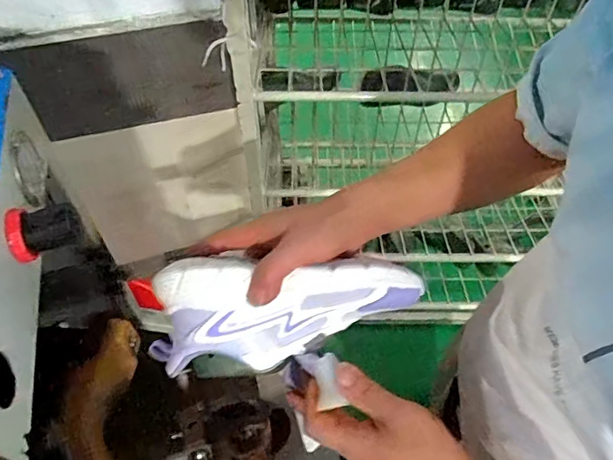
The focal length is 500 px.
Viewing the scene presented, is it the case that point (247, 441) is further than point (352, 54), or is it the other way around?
point (352, 54)

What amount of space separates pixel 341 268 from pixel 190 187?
75.4cm

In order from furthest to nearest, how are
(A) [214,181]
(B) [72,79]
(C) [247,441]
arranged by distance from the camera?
(A) [214,181] > (B) [72,79] > (C) [247,441]

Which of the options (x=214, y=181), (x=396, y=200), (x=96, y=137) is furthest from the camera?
(x=214, y=181)

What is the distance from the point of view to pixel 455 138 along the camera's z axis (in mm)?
473

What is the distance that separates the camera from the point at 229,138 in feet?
3.404

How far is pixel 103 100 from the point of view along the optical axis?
892mm

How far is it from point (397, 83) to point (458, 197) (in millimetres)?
650

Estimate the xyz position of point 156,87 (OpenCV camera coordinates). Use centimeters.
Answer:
(-27.3, -26.0, 90.4)

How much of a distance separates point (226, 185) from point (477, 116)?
76.2 cm

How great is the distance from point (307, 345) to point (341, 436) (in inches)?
3.52

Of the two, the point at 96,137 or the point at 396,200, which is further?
the point at 96,137

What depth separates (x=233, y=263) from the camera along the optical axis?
435 millimetres

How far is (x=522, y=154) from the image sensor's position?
1.521ft

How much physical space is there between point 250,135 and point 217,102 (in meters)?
0.187

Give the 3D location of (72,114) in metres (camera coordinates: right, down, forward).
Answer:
(-0.419, -0.208, 0.889)

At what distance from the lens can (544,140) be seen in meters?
0.450

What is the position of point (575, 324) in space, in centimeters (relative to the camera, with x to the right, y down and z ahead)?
(18.7, 6.6, 34.6)

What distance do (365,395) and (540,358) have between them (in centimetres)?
13.6

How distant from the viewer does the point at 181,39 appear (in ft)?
2.751

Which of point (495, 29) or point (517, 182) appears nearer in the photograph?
point (517, 182)

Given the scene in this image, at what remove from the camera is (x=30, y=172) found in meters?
0.372

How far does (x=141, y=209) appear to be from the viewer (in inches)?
48.08
